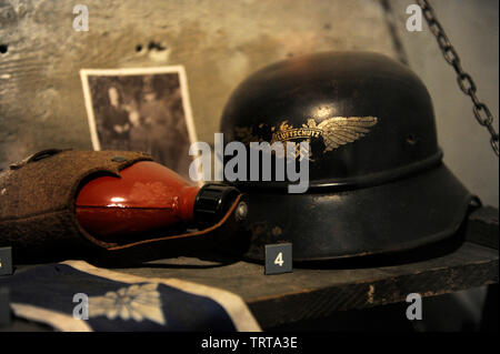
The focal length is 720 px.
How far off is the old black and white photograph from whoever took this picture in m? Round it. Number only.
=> 0.93
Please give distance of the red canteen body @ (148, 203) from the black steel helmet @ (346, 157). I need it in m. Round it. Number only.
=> 0.21
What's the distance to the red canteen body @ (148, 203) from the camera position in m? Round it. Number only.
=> 0.69
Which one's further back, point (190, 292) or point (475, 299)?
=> point (475, 299)
